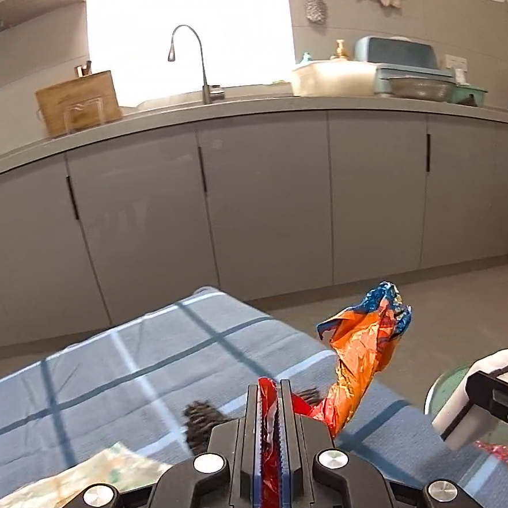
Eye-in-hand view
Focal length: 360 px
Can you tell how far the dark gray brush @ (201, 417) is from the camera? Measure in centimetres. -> approximately 27.8 centimeters
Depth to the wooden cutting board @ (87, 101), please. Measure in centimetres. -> approximately 118.0 centimeters
